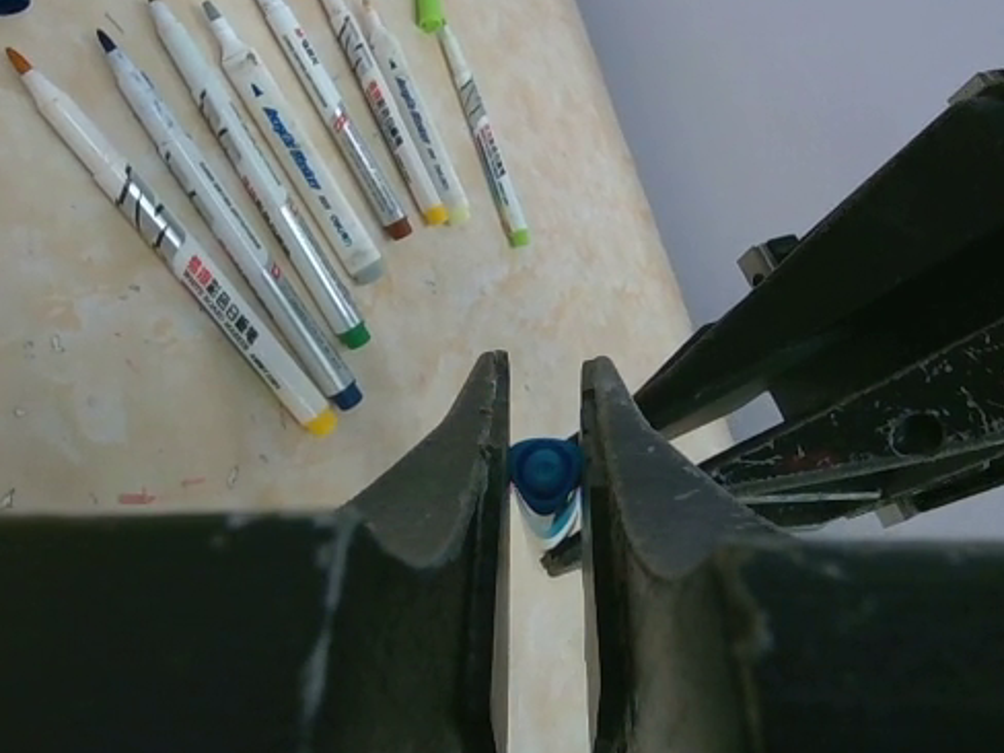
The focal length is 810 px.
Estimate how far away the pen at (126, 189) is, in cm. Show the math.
Real size: about 13.5 cm
Opposite edges: (8, 49), (330, 429)
Apparent size = sqrt((330 - 8)^2 + (429 - 49)^2) = 498 px
Distance = focal length * real size / apparent size = 810 * 13.5 / 498 = 22.0 cm
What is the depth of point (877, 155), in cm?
68.2
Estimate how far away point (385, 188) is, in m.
0.33
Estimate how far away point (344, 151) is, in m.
0.32
